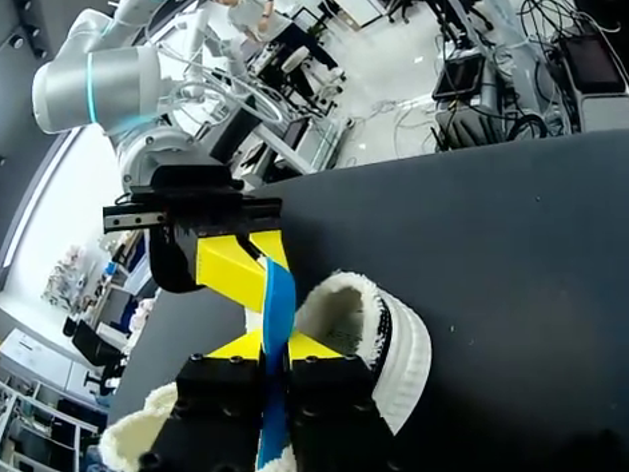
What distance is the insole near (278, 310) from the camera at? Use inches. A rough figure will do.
4
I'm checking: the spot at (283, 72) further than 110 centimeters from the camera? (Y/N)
Y
